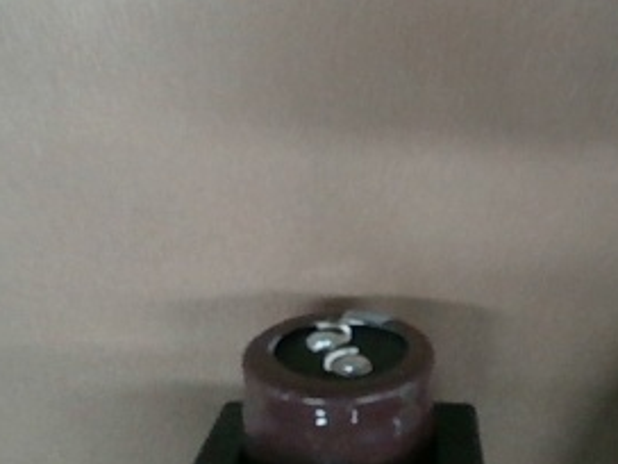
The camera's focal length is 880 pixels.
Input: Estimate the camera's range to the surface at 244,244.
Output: about 6.3 inches
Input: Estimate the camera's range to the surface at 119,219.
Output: about 6.4 inches
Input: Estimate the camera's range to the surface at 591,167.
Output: about 5.9 inches
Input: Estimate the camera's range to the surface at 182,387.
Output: about 6.7 inches
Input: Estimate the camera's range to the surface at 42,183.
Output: about 6.3 inches
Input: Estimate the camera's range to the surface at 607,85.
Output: about 5.8 inches
